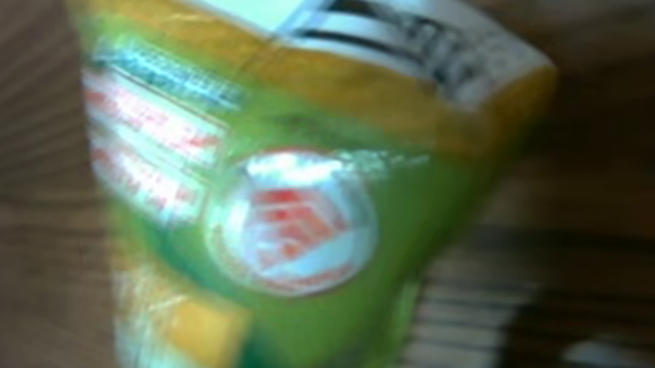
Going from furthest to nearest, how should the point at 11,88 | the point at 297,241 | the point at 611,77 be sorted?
1. the point at 11,88
2. the point at 611,77
3. the point at 297,241

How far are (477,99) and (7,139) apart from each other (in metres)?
0.18

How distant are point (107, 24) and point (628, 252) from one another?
82 millimetres

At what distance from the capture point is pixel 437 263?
0.10 metres

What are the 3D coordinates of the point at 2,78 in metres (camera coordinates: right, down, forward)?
(-0.109, -0.035, 0.174)

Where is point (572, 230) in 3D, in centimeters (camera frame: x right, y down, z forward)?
(4.1, 0.8, 8.6)

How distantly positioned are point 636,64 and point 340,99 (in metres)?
0.05

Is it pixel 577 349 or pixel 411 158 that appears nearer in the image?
pixel 411 158

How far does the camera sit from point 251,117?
5.2 cm

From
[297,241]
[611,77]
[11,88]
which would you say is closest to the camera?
[297,241]

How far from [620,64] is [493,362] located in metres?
0.06

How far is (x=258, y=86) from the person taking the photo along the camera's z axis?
2.02 inches

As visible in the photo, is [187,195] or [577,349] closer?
[187,195]

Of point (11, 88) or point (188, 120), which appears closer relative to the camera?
point (188, 120)

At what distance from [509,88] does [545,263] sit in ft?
0.13

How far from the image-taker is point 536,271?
0.09 m

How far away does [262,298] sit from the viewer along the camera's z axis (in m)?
0.05

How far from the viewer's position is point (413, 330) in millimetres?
107

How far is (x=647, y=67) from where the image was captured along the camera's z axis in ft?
0.25

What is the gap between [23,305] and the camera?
0.20 m

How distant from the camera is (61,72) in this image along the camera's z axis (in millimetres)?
155

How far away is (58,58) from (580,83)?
0.14 metres

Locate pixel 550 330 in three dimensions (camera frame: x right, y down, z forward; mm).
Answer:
(40, 26, 91)
